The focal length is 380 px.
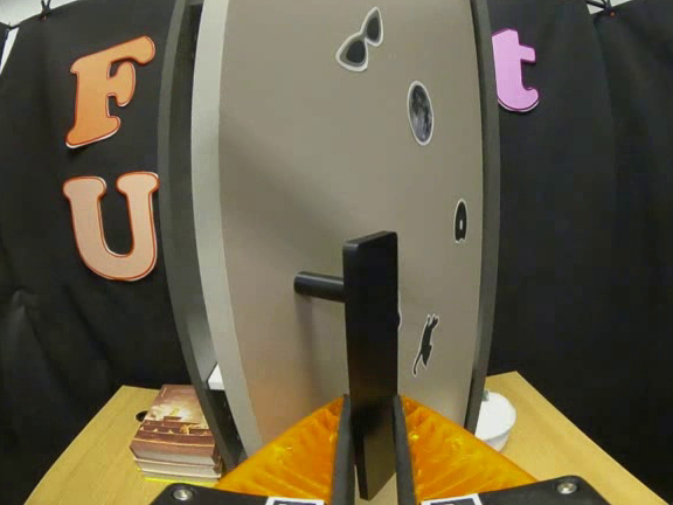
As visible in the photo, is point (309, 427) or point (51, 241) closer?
point (309, 427)

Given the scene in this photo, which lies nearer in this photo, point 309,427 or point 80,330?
point 309,427

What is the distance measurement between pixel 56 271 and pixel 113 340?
25.4 cm

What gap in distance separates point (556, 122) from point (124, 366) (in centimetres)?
130.9

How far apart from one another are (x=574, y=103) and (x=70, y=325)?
4.761 ft

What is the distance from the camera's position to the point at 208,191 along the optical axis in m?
0.12

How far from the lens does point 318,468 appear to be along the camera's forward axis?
0.10 meters

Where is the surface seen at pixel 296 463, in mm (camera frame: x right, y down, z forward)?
(-14, 73, 97)

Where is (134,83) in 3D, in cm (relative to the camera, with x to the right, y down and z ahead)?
(-48.2, -43.0, 69.6)

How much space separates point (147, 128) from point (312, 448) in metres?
0.85

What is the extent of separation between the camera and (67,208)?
2.440ft

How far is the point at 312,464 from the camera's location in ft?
0.32

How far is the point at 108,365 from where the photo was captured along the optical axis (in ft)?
2.82

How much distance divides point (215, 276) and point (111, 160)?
0.83m

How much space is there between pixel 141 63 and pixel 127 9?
0.629 ft

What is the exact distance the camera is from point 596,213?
2.513ft

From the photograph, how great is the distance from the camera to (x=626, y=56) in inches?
23.91

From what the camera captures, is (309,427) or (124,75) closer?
(309,427)

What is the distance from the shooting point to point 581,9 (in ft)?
2.08

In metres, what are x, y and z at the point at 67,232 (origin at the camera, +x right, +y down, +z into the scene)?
(-0.677, -0.043, 0.758)

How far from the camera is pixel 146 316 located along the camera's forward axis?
0.84 metres
